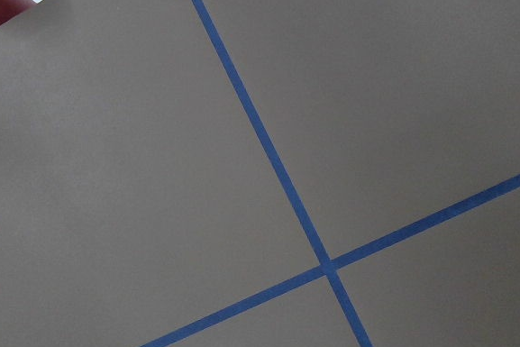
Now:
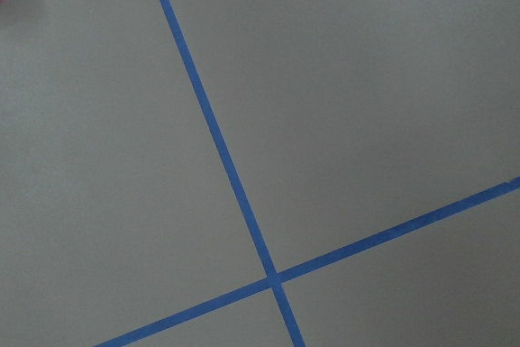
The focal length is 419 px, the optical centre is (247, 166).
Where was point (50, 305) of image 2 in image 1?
[104, 305]
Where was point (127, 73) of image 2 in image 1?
[160, 66]
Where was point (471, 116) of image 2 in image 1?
out of view
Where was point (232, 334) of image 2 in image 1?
[288, 324]
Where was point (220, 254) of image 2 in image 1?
[270, 244]
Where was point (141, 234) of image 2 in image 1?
[189, 229]
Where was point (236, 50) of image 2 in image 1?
[270, 32]
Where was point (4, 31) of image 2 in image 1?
[35, 36]
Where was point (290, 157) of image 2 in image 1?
[335, 138]
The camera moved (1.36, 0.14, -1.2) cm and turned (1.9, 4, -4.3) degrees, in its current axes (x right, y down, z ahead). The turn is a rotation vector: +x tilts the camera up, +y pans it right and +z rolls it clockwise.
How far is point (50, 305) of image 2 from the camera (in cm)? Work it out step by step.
In image 1: (104, 305)
Lens distortion: small
Corrected for the turn = (104, 305) rotated by (-1.9, -4, 4.3) degrees = (58, 312)
Shift in x = 58 - 50 = 8 px, too small to triangulate
Depth ≈ 41.5 cm
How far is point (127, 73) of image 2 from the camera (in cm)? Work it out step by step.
In image 1: (160, 66)
Lens distortion: small
Corrected for the turn = (160, 66) rotated by (-1.9, -4, 4.3) degrees = (137, 72)
Shift in x = 137 - 127 = 10 px
Pixels from centre = 137 - 247 = -110 px
Depth = (focal length × move right - pixels from centre × move ahead) / shift = (419 × 1.36 - (-110) × (-1.2)) / 10 = (569.84 - 132) / 10 = 437.84 / 10 = 43.8 cm
